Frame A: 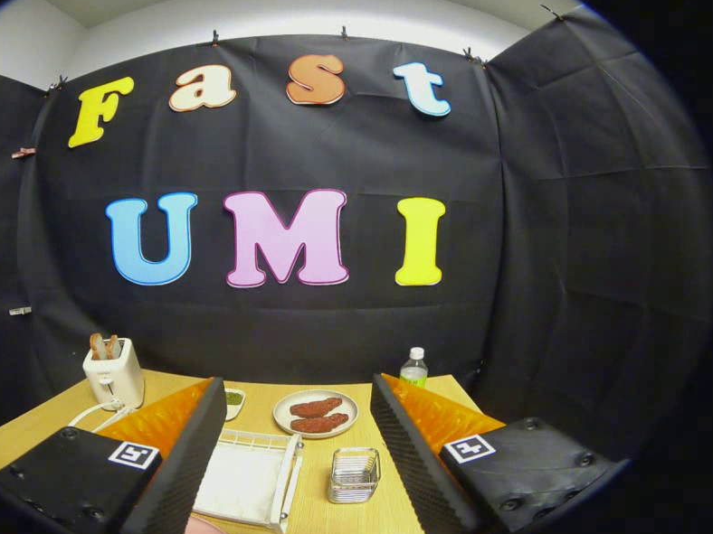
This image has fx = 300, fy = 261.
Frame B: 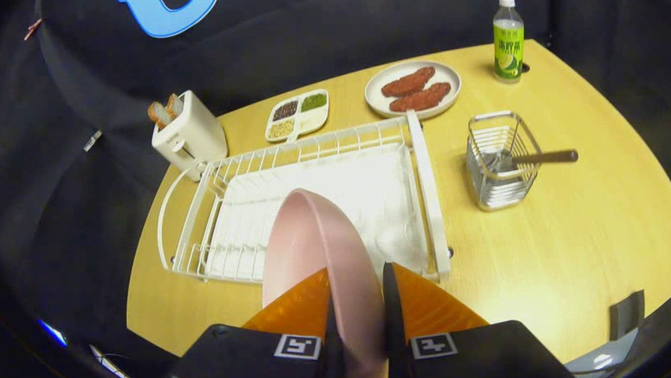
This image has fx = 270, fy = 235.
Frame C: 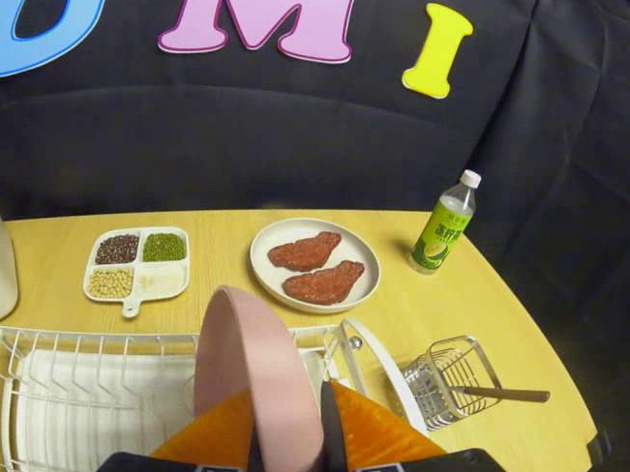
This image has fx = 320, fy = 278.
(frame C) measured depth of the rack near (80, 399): 227 millimeters
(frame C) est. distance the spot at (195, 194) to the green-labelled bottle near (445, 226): 466 millimeters
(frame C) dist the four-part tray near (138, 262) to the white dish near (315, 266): 263 millimeters
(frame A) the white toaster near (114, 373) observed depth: 466 millimeters
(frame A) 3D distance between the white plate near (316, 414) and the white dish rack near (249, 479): 258 millimeters
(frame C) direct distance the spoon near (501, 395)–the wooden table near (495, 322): 262 millimeters
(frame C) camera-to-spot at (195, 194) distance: 598 millimeters
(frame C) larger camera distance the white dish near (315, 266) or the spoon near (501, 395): The white dish
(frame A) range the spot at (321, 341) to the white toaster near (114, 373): 588 millimeters
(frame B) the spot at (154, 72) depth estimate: 614 millimeters
